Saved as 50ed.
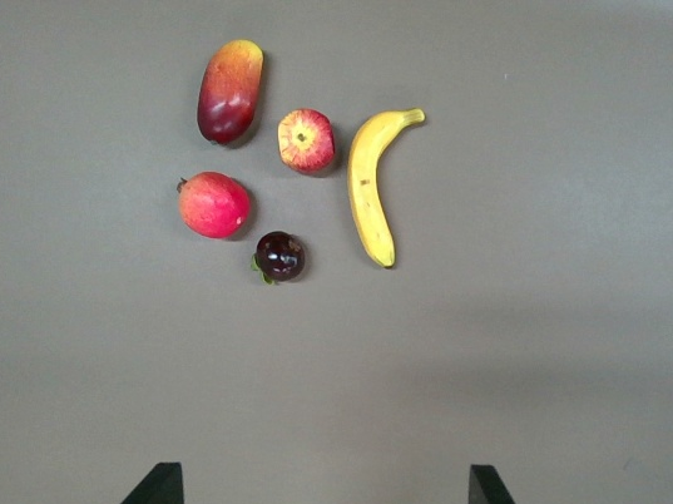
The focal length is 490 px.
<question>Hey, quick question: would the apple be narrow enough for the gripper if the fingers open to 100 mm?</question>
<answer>Yes.</answer>
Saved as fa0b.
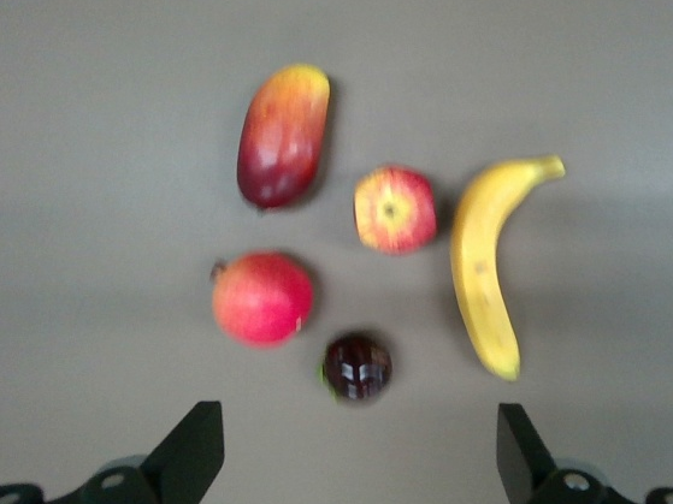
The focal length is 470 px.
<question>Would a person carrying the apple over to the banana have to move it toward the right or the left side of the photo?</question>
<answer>Right.</answer>
